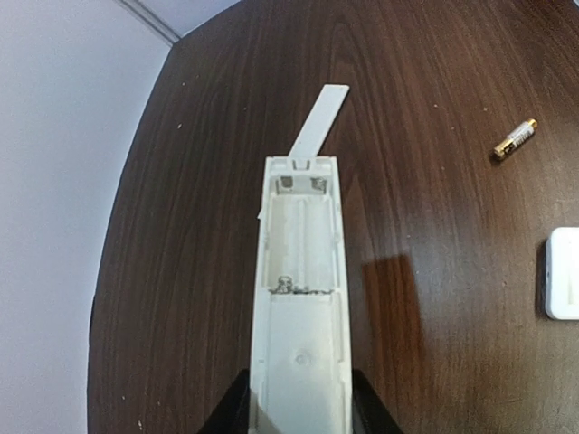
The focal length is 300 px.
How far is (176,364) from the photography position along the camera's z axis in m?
0.275

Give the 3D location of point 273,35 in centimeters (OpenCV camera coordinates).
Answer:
(-3.4, -27.3, 37.9)

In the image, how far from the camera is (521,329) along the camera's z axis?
0.144 m

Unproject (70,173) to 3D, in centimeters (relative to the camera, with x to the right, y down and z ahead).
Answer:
(-39.5, -9.1, 42.3)

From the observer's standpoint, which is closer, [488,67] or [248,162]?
[488,67]

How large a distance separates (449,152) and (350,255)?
0.354 feet

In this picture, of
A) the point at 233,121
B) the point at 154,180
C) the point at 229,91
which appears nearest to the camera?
the point at 233,121

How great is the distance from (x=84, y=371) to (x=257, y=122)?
1.585 feet

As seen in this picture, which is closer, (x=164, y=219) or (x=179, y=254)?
(x=179, y=254)

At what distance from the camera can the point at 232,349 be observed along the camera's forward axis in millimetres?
246

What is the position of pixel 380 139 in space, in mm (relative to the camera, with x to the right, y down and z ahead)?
(68, -71, 238)

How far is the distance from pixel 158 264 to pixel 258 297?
0.290m

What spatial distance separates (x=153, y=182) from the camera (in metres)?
0.408

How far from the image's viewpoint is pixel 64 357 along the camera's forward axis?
1.206ft

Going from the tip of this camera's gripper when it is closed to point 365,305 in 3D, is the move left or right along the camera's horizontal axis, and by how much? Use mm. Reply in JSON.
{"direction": "right", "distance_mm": 46}

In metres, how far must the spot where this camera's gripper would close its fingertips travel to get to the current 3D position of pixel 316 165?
0.082

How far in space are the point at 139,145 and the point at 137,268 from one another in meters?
0.246

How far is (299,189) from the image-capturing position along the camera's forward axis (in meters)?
0.120

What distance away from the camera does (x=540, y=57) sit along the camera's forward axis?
0.588 feet

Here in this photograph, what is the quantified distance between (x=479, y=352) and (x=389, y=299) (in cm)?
7.1

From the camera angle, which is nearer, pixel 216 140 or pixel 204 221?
pixel 204 221

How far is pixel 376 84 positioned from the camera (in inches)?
10.16

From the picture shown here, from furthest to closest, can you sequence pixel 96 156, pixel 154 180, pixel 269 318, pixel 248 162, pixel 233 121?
pixel 96 156
pixel 154 180
pixel 233 121
pixel 248 162
pixel 269 318

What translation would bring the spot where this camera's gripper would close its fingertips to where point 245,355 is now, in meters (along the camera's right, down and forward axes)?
(-0.045, 0.056, 0.145)

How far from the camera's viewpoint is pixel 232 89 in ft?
1.242

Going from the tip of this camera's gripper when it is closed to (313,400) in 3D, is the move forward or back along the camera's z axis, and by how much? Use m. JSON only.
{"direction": "back", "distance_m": 0.019}

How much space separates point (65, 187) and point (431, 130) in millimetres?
539
